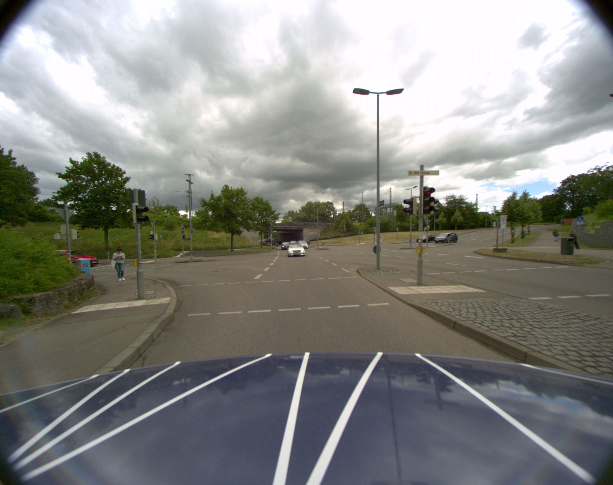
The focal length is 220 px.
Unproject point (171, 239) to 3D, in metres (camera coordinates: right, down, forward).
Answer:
(-23.92, -0.91, 37.71)

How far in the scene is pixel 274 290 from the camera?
772 centimetres

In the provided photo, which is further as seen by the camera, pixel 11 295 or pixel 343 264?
pixel 343 264

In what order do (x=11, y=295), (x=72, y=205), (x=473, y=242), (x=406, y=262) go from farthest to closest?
(x=473, y=242) > (x=72, y=205) > (x=406, y=262) > (x=11, y=295)

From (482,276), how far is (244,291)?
9.09m

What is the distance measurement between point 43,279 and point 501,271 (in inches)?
617

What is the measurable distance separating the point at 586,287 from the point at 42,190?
71806mm

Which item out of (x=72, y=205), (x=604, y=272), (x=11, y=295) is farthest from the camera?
(x=72, y=205)

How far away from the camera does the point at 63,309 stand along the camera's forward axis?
560 cm

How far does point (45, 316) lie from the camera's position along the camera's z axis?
4.83 meters

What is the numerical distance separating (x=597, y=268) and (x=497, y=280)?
514cm

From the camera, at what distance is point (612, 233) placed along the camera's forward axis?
1713 centimetres

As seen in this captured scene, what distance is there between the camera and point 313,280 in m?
8.88

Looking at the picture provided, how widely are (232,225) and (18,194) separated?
2601 cm

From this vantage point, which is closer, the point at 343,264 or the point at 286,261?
the point at 343,264

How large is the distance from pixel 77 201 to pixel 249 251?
20.4 m

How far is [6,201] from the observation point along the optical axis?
77.2ft

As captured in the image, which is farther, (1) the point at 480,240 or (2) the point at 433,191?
(1) the point at 480,240

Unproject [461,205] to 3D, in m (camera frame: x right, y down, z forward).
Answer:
(56.05, -14.26, 78.64)

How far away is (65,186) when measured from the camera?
23973 millimetres

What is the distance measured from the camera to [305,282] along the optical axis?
358 inches

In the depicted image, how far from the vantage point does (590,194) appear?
61.9m

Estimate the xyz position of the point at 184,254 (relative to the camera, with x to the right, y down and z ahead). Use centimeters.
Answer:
(-1712, 139, 2997)
